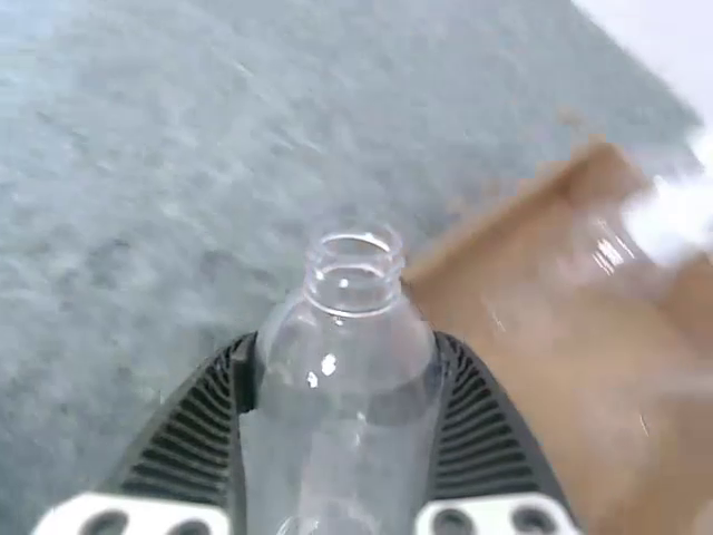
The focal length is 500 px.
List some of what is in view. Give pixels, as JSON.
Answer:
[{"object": "clear bottle", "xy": [348, 358]}]

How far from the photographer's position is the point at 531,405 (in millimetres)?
262

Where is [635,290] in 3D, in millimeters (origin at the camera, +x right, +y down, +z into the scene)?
(159, 13, 298)

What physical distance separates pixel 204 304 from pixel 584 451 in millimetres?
205

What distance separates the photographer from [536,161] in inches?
12.79

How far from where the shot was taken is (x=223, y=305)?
0.818 ft

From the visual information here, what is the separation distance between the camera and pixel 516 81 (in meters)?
0.350

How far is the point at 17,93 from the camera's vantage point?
26.8 centimetres

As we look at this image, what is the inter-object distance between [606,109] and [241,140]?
0.840 feet

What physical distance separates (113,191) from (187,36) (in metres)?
0.113

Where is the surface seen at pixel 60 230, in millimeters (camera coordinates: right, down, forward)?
(-149, -19, 246)

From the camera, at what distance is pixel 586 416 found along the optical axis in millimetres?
265

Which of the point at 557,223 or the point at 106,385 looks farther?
the point at 557,223

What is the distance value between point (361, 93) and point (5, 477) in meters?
0.269

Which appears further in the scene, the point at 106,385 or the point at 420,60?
the point at 420,60

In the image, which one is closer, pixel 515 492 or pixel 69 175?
pixel 515 492

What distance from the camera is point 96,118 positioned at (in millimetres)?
272

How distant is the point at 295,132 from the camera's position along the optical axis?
0.295 metres
